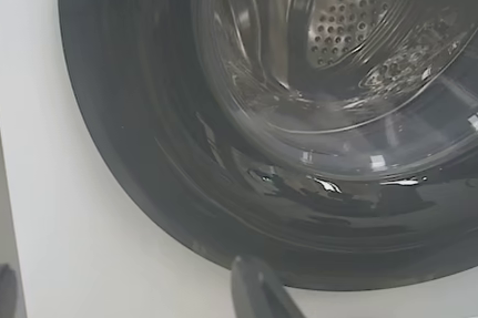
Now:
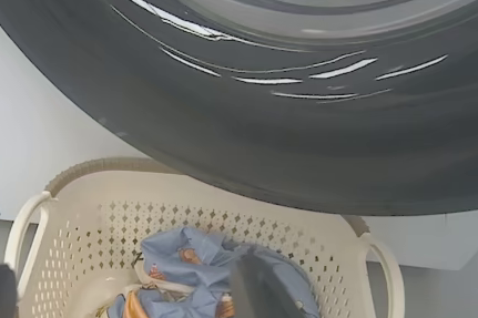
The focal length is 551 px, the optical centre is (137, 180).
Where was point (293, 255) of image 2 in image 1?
out of view
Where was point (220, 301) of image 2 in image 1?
out of view
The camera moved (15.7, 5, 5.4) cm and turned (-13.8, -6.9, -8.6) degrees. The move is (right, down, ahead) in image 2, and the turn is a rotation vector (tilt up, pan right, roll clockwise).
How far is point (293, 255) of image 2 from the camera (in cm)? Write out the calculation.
Same point in image 1: out of view, so can't triangulate
Estimated depth ≈ 51.4 cm
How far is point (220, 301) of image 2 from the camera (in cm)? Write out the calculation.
Same point in image 1: out of view, so can't triangulate
Estimated depth ≈ 46.8 cm
